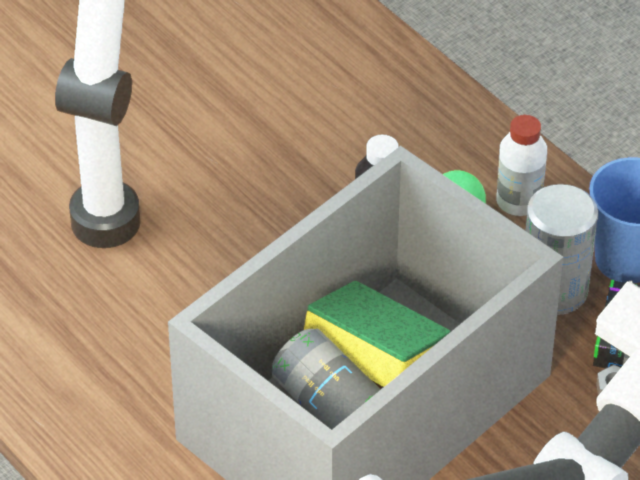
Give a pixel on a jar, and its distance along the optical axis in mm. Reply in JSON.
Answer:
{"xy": [321, 377], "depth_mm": 2239}

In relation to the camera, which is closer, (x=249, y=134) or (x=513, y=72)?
(x=249, y=134)

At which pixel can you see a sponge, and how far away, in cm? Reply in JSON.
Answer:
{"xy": [373, 330], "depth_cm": 228.0}

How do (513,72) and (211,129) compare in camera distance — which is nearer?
(211,129)

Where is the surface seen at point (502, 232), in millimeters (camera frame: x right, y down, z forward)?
(166, -7, 2282)

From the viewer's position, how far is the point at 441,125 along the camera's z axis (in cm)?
260.7

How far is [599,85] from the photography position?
3.821 m

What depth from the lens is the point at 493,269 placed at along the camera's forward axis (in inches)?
91.61

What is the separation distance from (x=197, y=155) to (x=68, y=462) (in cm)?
40.6

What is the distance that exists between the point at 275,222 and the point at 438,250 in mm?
210

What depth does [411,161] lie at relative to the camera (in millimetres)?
2337

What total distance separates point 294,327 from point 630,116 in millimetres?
1525

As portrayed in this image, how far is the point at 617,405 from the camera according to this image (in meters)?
2.127

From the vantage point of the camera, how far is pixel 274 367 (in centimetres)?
226.1

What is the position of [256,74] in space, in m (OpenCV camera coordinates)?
(-0.067, -0.175, 2.657)

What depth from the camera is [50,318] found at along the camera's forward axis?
2.431m

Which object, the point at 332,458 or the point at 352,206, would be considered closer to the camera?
the point at 332,458

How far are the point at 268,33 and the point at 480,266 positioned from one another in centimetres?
48.1

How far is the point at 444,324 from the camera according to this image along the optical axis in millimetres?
2423
